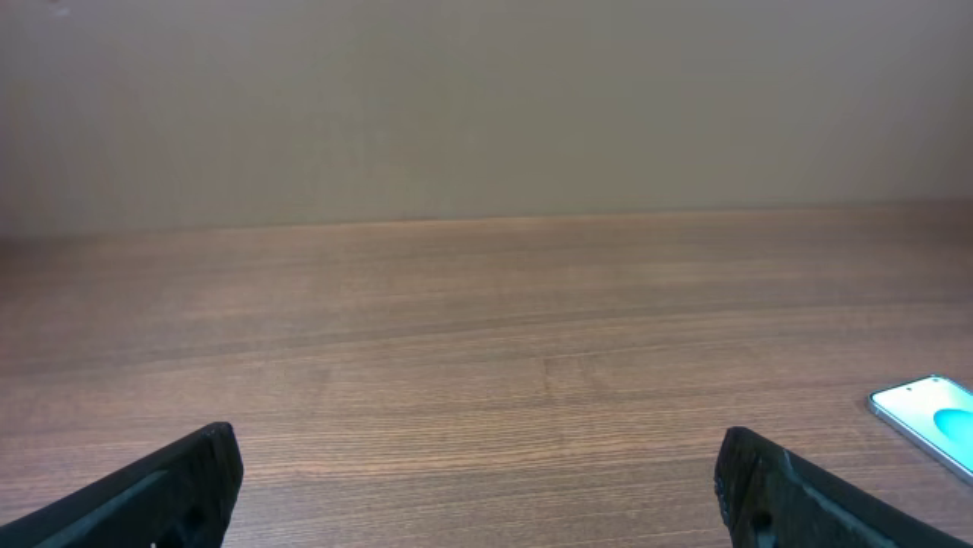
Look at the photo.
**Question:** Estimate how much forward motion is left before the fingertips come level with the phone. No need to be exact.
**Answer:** ~19cm

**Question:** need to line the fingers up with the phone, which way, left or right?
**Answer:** right

